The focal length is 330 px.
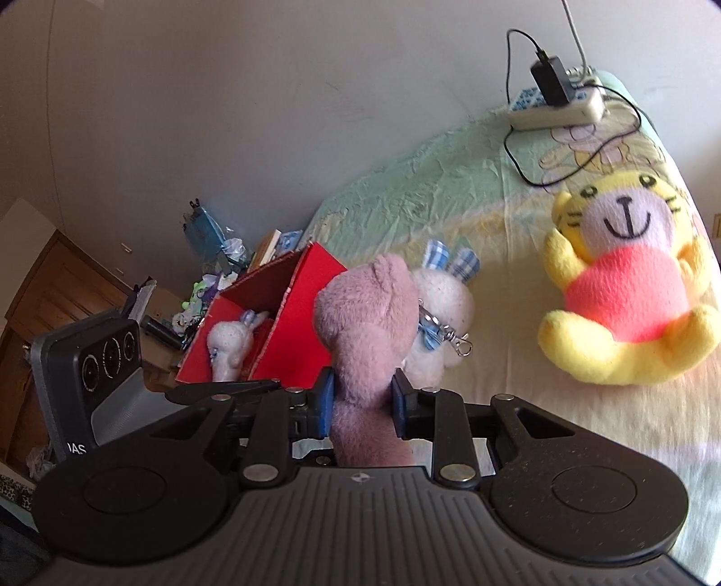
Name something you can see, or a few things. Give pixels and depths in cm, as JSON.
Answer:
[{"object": "pink shirt", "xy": [631, 307], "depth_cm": 15.6}, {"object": "open red box", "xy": [293, 315], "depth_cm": 35.1}, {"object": "bear", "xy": [370, 315], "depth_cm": 14.7}, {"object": "white plush", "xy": [230, 347], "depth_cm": 49.9}, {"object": "metal clip", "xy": [455, 342], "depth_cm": 32.8}]

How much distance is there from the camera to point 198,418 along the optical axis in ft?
0.259

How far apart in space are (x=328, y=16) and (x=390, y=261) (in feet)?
1.982

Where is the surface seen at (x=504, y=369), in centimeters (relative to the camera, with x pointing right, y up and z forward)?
(12.5, -6.8, 27.4)

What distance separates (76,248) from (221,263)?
2.157 meters

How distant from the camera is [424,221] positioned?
50.2cm

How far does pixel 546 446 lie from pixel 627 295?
16.1 cm

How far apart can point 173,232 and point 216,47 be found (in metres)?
0.951

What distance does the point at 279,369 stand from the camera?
0.325 meters

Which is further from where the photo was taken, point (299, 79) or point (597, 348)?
point (299, 79)

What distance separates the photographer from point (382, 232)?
0.569 meters

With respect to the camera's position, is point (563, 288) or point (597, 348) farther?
point (563, 288)

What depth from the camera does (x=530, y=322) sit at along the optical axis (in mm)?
280

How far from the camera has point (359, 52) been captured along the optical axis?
1.756 ft

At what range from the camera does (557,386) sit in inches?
8.98

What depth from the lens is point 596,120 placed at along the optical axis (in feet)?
1.098

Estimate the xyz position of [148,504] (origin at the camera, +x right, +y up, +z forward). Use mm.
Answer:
(-37, -36, 40)

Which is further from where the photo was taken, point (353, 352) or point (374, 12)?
point (374, 12)
